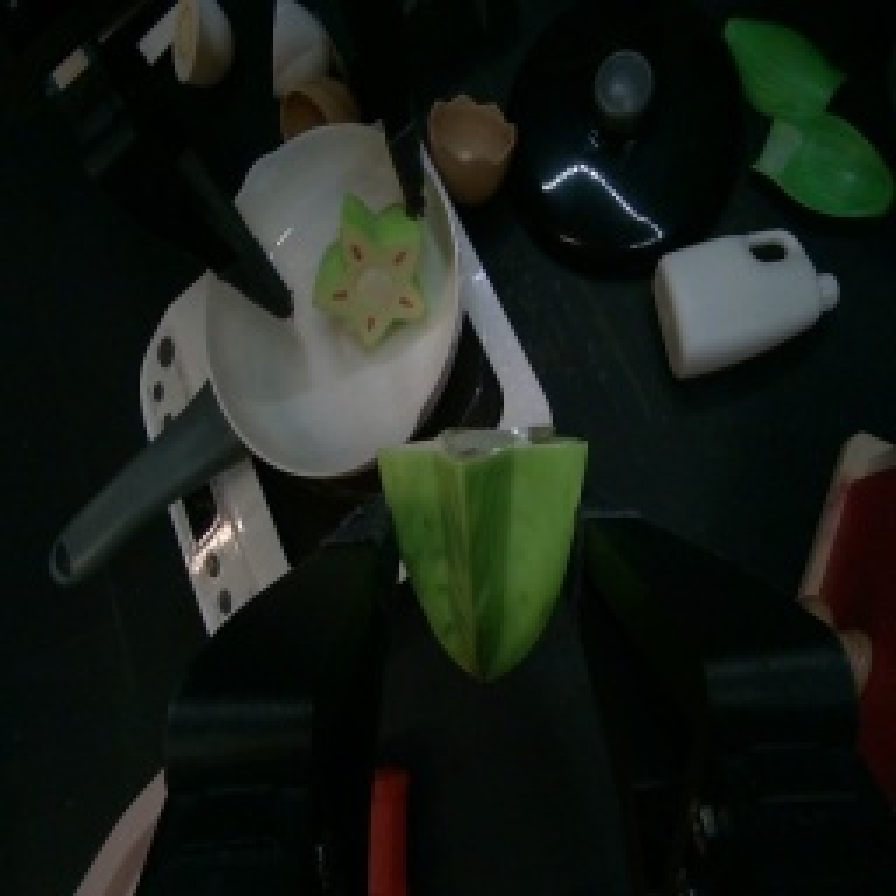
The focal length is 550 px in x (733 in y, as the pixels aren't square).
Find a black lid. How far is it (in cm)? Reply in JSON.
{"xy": [614, 176], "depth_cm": 25.2}
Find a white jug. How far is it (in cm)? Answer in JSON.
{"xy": [740, 299], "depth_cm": 22.4}
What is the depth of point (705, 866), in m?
0.076
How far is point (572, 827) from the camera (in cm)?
22.8
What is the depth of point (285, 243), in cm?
24.1
